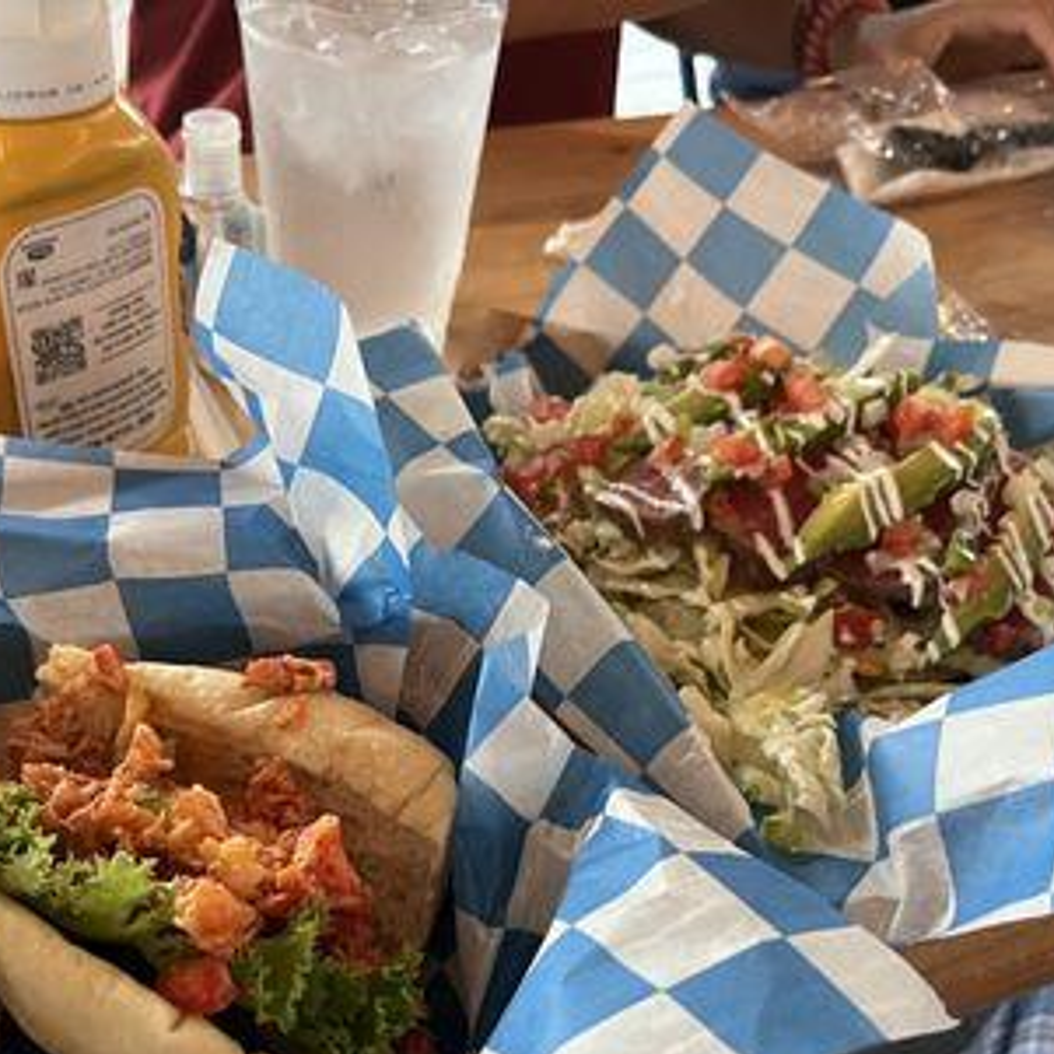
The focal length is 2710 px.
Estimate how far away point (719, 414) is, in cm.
89.6
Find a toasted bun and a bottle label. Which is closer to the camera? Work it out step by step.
Toasted bun: at (134, 1013), depth ≈ 64.9 cm
Bottle label: at (92, 327), depth ≈ 76.2 cm
Compare the depths: 64.9 < 76.2
Closer to the camera: toasted bun
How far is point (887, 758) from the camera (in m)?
0.743
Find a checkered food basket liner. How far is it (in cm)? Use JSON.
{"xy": [1020, 744], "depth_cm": 70.0}
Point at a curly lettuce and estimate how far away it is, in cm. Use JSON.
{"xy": [141, 922], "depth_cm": 65.7}
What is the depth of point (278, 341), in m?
0.736
